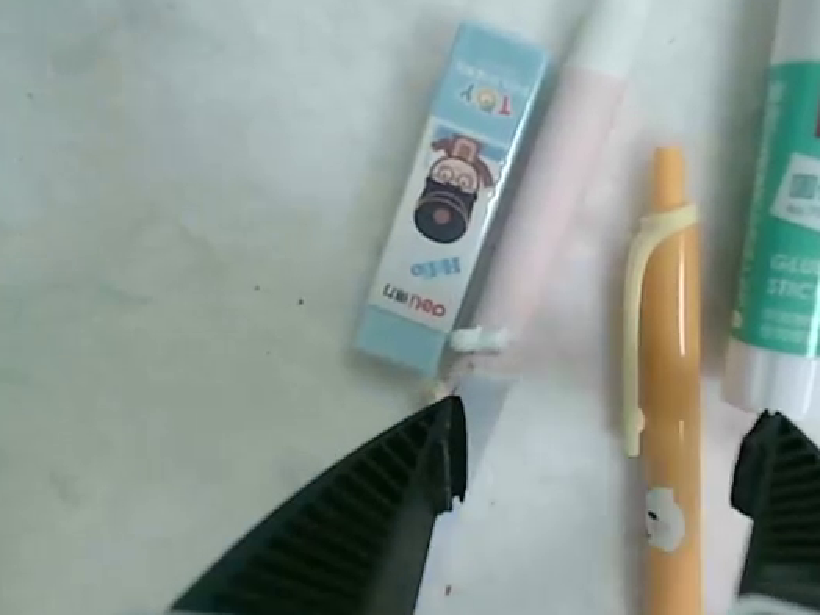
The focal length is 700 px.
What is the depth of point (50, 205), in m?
0.138
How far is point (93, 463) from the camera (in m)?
0.151
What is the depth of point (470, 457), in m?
0.143
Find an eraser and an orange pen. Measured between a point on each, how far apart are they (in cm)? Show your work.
Eraser: at (453, 191), depth ~ 12.0 cm
Orange pen: at (662, 404), depth ~ 13.5 cm
Offset across the image ~ 5.5 cm
Depth offset = 13.5 - 12.0 = 1.5 cm
Straight-line distance = sqrt(offset across the image**2 + depth offset**2) = sqrt(5.5**2 + 1.5**2) = 5.7 cm
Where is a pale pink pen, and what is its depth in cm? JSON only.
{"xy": [561, 168], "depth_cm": 12.5}
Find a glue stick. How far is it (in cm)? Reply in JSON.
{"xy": [811, 168], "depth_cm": 11.6}
